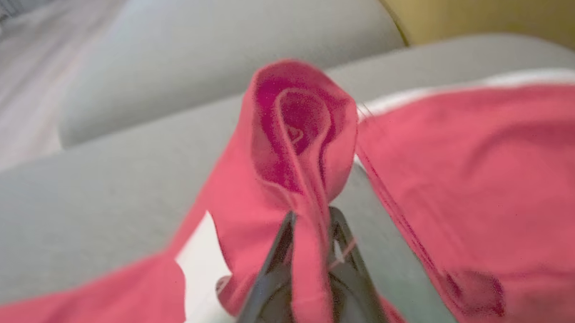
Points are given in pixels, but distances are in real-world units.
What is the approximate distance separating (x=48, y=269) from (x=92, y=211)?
0.05 m

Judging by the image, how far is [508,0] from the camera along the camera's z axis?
1.377 feet

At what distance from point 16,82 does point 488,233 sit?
7.588 feet

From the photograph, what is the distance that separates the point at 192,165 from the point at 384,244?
0.17 meters

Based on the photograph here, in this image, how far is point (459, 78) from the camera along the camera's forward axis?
306mm

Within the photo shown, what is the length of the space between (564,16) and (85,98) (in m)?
0.67

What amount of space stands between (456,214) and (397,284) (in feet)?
0.15

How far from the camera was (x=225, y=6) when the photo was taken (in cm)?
61.8

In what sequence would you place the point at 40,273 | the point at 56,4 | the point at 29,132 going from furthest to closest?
the point at 56,4 → the point at 29,132 → the point at 40,273

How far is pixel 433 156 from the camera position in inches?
7.53

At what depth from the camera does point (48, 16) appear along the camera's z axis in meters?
2.90

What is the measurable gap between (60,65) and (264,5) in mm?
1716

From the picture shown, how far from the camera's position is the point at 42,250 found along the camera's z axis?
25.5 cm

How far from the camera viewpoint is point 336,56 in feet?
1.62

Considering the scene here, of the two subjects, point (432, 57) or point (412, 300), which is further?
point (432, 57)

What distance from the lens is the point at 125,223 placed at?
25.2cm

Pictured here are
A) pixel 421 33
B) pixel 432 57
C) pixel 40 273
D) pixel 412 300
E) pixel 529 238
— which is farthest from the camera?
pixel 421 33

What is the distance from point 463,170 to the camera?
6.97 inches

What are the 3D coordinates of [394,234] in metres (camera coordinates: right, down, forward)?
(0.060, 0.041, 0.193)

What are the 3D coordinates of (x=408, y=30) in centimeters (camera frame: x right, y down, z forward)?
(17.9, -19.4, 52.6)

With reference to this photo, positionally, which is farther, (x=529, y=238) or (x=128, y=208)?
(x=128, y=208)

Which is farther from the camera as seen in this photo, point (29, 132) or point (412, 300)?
point (29, 132)

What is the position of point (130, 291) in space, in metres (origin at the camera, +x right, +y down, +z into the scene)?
(-0.083, 0.069, 0.184)
